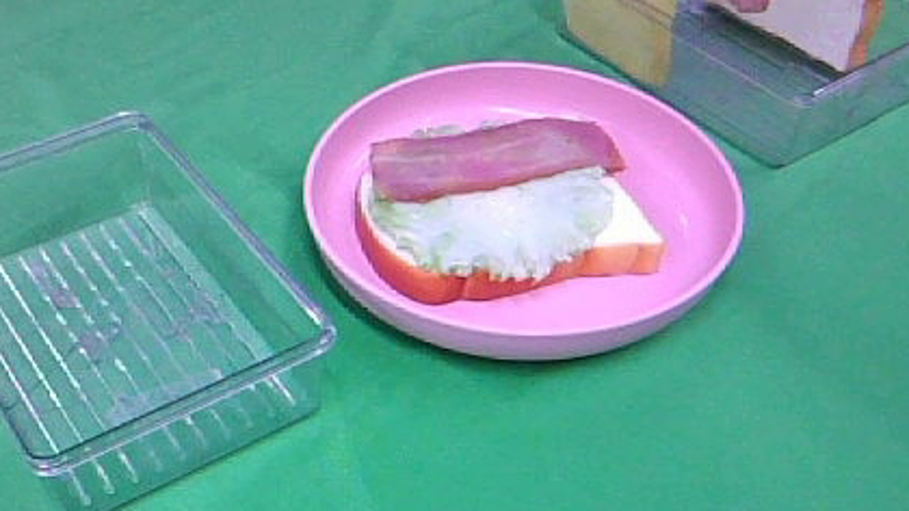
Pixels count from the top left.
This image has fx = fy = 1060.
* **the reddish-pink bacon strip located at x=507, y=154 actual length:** 123 mm
